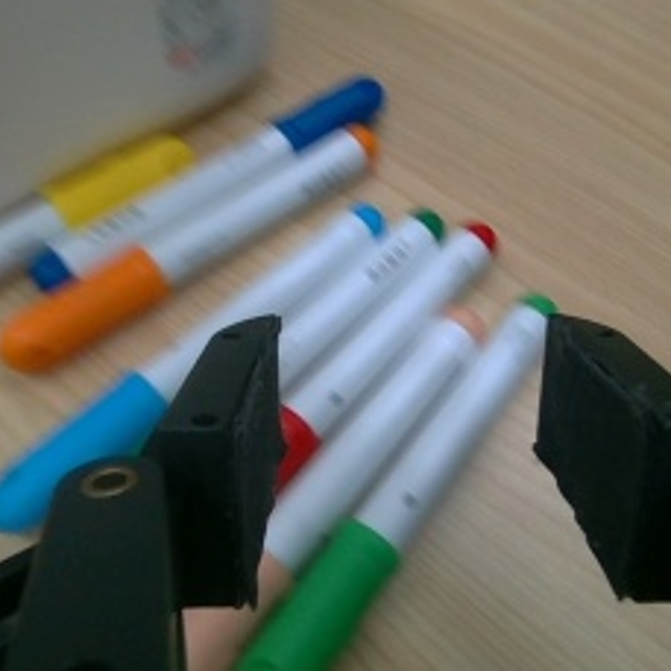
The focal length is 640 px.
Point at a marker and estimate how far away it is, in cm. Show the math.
Pixel: (350, 106)
Edges: (32, 278), (383, 88)
Span in the image = √((383 − 32)² + (278 − 88)²) = 399 px
Real span ≈ 13.3 cm
Depth = focal length × real span / span in the image = 640 × 13.3 / 399 = 21.3 cm
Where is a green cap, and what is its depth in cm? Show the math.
Pixel: (303, 640)
Edges: (294, 590), (352, 634)
Span in the image = √((352 − 294)² + (634 − 590)²) = 73 px
Real span ≈ 1.7 cm
Depth = focal length × real span / span in the image = 640 × 1.7 / 73 = 14.9 cm
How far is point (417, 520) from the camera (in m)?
0.156
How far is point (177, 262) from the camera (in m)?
0.186
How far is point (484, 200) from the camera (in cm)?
22.6
